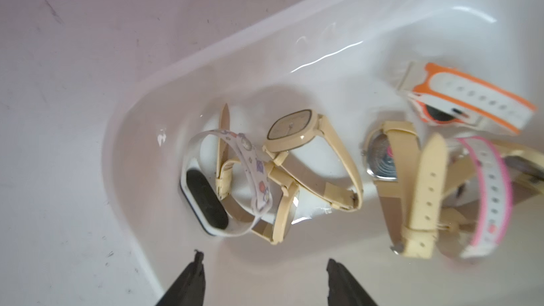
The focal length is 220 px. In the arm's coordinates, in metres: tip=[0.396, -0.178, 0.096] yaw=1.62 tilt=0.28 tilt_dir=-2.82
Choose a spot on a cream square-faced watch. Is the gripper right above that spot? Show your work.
Cream square-faced watch: at (290, 130)
Going straight down, the gripper lands at: (269, 214)
Error right in the picture ≈ 0.013 m
Error up in the picture ≈ 0.053 m
Picture right, in the arm's axes = (cos(yaw), sin(yaw)) = (cos(1.62), sin(1.62)) = (-0.049, 0.999)
Picture up, in the arm's axes = (-sin(yaw), cos(yaw)) = (-0.999, -0.049)
Move = error right · picture right + error up · picture up = 0.013 · (-0.049, 0.999) + 0.053 · (-0.999, -0.049) = (-0.054, 0.010) m
New position = tip + move = (0.396, -0.178) + (-0.054, 0.010) = (0.342, -0.168) m
Distance to move = √((-0.054)² + 0.010²) = 0.055 m
Lined up (within 0.02 m)? 0.055 ≥ 0.02, so no
